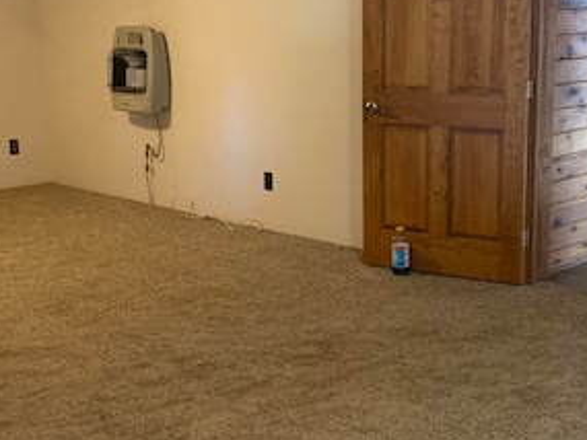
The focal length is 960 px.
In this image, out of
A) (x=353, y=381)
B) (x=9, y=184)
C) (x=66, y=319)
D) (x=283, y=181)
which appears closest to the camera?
(x=353, y=381)

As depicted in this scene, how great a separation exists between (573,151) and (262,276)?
1.76 meters

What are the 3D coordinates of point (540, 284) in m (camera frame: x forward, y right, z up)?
(4.81, 1.23, -0.32)

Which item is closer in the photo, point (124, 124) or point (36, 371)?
point (36, 371)

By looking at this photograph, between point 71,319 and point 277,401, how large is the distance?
4.47 feet

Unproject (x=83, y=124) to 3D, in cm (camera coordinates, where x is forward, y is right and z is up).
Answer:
(732, -162, 74)

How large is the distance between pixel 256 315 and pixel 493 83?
63.3 inches

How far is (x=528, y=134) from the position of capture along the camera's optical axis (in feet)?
15.3

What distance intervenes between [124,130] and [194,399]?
3796mm

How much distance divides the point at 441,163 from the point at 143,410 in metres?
2.17

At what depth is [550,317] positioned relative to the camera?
432 cm

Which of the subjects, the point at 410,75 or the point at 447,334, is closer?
the point at 447,334

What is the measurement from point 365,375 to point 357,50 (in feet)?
7.31

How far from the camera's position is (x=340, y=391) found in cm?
355

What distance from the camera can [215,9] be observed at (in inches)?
238

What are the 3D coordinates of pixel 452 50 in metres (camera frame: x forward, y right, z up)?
(4.74, 0.79, 0.84)

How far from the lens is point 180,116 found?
6.51 meters

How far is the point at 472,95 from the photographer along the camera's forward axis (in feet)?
15.5

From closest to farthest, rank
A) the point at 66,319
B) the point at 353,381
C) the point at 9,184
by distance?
the point at 353,381 → the point at 66,319 → the point at 9,184

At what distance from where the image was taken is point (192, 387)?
11.9 feet

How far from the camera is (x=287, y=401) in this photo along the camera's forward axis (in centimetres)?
347

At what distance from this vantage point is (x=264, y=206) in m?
6.06

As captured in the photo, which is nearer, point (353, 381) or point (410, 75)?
point (353, 381)
